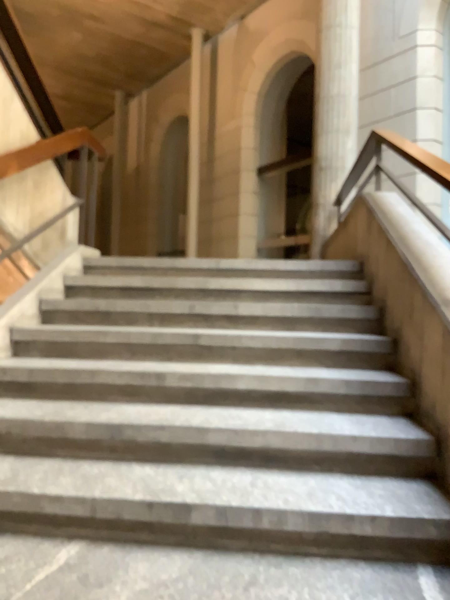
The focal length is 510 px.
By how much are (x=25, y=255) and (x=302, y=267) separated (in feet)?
6.06

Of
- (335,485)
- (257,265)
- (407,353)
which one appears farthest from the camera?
(257,265)

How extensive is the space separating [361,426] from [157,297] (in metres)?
1.56

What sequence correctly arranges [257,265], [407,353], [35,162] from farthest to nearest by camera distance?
1. [257,265]
2. [35,162]
3. [407,353]

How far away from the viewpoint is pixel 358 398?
86.3 inches

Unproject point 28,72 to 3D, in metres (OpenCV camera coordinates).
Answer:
(-1.26, -1.42, 3.28)

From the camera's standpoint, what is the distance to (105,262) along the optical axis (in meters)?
3.79

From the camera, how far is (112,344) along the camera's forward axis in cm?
261

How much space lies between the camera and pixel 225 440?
6.24ft

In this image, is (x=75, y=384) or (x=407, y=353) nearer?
(x=407, y=353)

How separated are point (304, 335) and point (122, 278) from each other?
1.44 metres

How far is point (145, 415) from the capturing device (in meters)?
1.98

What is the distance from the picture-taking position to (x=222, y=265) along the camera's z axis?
144 inches

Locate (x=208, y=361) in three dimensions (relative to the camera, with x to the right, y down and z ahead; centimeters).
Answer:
(-7, 32, 242)

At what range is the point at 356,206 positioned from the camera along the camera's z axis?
12.3 ft

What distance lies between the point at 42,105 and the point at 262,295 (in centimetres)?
201

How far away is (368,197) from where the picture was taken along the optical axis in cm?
358

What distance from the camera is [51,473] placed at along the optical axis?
1.74 m

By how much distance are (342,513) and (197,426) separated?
23.9 inches

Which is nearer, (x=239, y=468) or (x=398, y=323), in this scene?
(x=239, y=468)

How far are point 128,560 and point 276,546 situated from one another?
0.45 m

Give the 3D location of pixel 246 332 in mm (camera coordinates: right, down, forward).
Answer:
(112, 200, 2592)

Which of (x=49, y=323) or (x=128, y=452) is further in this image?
(x=49, y=323)
